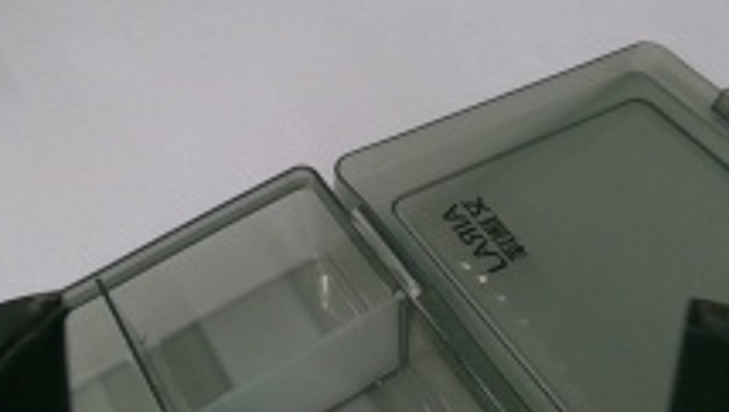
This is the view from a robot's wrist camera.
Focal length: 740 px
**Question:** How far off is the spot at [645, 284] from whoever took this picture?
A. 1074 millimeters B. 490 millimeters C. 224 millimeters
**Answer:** C

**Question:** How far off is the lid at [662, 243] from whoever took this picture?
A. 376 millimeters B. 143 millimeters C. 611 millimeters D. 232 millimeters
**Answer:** D

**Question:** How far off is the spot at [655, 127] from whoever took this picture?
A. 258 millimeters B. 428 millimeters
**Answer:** A

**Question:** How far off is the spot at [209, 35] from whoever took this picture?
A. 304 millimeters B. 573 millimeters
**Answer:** A

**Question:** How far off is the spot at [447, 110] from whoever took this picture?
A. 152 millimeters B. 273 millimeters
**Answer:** B

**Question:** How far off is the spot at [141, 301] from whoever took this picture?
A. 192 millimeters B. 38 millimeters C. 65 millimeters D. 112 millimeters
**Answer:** A

